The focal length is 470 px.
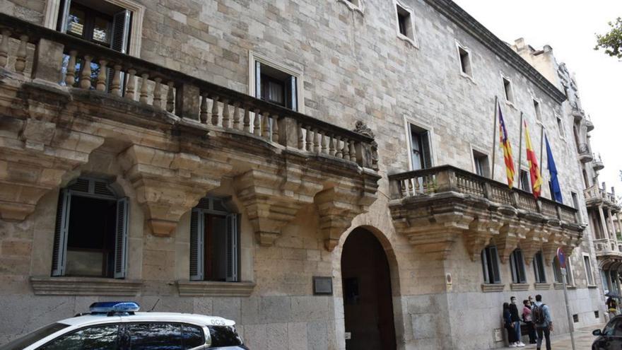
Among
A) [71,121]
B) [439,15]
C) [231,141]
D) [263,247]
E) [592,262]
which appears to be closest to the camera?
[71,121]

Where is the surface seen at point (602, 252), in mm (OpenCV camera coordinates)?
(19958, 5322, 31875)

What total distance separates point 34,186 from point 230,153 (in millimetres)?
3044

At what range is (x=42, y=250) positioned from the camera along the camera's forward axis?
22.4 feet

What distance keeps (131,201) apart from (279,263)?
345 centimetres

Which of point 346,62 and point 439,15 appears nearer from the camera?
point 346,62

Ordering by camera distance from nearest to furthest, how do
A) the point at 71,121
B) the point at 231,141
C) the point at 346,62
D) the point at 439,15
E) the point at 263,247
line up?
the point at 71,121
the point at 231,141
the point at 263,247
the point at 346,62
the point at 439,15

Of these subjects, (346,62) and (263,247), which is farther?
(346,62)

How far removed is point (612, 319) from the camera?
955cm

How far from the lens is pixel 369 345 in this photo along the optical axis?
14.1 metres

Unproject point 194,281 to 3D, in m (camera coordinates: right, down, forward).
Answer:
(-2.09, 1.92, 8.37)

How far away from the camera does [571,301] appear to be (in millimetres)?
23031

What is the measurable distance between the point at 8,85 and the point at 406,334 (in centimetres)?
1121

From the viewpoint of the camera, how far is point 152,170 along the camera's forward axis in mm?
7496

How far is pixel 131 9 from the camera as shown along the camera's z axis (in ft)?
29.7

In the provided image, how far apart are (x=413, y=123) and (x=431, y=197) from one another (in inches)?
129

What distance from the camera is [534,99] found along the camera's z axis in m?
25.5

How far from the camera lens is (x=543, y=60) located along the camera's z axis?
3209 centimetres

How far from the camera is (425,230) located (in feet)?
44.5

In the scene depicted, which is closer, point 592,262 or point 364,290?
point 364,290

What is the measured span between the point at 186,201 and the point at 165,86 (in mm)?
2432

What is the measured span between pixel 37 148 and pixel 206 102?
284 cm

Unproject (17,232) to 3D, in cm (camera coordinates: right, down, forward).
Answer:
(-420, 82, 666)
